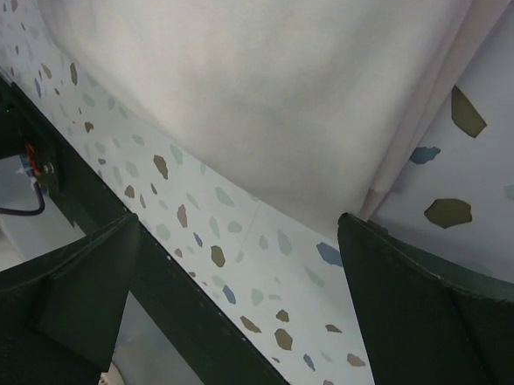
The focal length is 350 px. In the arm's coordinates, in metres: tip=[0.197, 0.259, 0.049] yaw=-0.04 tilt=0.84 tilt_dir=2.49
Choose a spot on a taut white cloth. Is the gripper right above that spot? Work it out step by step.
Taut white cloth: at (301, 79)
Going straight down, the gripper lands at: (271, 202)
Error right in the picture: about 0.019 m
Error up in the picture: about 0.061 m
Picture right, in the arm's axes = (cos(yaw), sin(yaw)) = (cos(-0.04), sin(-0.04)) = (0.999, -0.040)
Picture up, in the arm's axes = (-sin(yaw), cos(yaw)) = (0.040, 0.999)
Move = error right * picture right + error up * picture up = 0.019 * (0.999, -0.040) + 0.061 * (0.040, 0.999) = (0.021, 0.060) m
New position = tip + move = (0.197, 0.259) + (0.021, 0.060) = (0.218, 0.319) m
Distance to move = sqrt(0.021^2 + 0.060^2) = 0.064 m
Lined up (within 0.02 m)? 0.064 >= 0.02, so no
